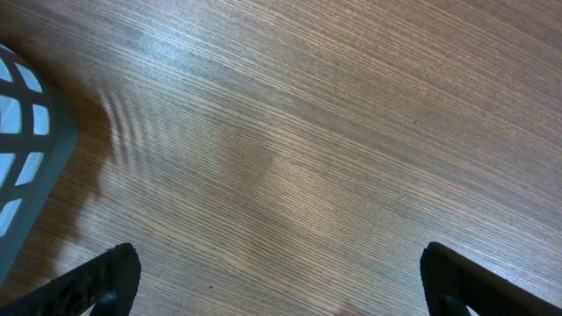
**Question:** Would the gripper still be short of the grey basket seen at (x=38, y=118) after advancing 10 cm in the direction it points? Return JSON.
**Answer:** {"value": false}

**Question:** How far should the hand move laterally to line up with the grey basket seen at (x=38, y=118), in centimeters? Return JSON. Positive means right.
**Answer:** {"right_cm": -14.0}

